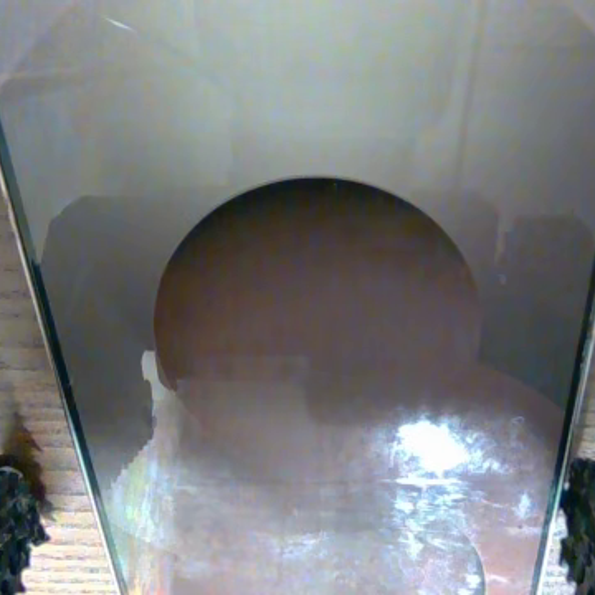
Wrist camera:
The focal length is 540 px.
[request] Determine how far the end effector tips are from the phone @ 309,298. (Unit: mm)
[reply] 39
